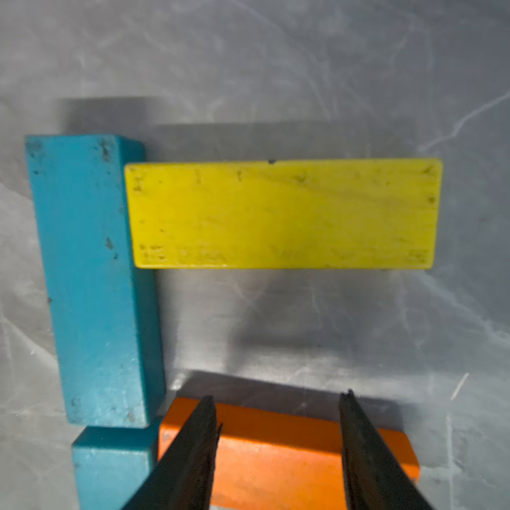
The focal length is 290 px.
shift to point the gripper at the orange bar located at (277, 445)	left 1 millimetre, down 13 millimetres
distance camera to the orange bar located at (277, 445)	99 millimetres
